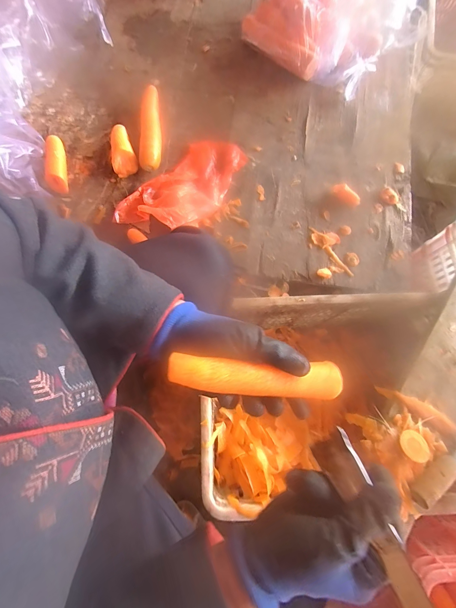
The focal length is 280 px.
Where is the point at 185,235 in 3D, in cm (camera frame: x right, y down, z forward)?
(-6.5, -10.5, 42.5)

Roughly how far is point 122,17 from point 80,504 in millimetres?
967

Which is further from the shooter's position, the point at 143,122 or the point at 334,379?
the point at 143,122

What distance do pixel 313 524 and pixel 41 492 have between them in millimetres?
207

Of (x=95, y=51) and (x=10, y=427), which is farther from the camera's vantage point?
(x=95, y=51)

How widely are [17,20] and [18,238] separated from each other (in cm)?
62.5

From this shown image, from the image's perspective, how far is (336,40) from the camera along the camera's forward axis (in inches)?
21.60

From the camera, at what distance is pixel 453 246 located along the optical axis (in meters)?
0.576

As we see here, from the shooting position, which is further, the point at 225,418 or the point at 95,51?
the point at 95,51

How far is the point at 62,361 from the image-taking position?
0.746 feet

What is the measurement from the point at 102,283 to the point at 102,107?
1.791 ft

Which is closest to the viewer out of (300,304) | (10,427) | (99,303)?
(10,427)

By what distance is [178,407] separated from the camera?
708mm

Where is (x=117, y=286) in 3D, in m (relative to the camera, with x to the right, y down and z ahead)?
(-0.111, -0.017, 0.277)

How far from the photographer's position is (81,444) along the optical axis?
0.704 ft

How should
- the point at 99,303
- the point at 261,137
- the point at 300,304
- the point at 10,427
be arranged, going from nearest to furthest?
the point at 10,427 → the point at 99,303 → the point at 300,304 → the point at 261,137

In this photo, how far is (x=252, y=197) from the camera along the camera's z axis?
1.806 ft

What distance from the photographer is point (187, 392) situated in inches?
28.33

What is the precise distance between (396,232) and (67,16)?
835mm

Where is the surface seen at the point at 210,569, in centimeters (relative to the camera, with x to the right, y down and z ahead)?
(-1.5, 23.2, 24.2)

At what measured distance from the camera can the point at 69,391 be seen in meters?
0.229

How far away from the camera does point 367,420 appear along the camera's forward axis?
0.449 meters

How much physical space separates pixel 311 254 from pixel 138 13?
0.724m
